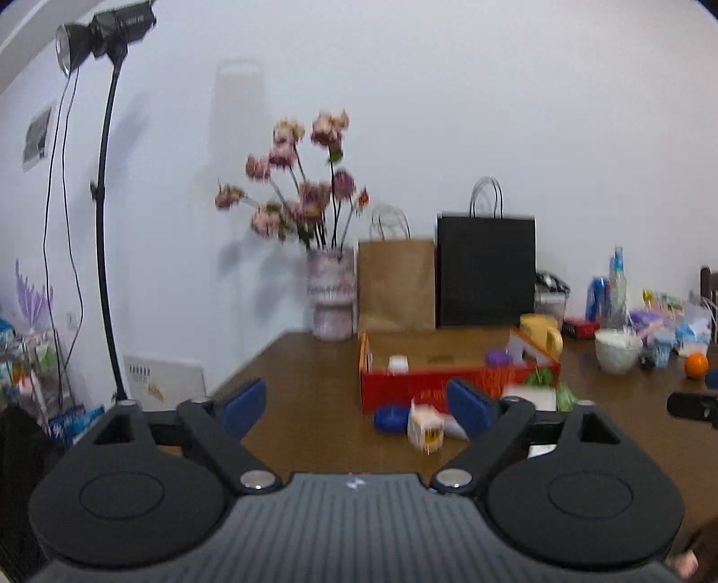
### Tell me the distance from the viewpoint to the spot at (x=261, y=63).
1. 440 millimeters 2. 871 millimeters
2

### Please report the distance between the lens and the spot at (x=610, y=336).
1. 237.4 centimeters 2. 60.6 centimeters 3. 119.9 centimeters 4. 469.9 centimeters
2

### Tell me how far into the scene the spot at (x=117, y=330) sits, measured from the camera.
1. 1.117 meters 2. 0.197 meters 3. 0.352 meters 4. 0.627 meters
1

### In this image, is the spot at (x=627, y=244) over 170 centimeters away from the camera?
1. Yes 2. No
2

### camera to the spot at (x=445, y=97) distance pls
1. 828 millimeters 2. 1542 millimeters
1

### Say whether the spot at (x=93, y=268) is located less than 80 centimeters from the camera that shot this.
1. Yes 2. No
2

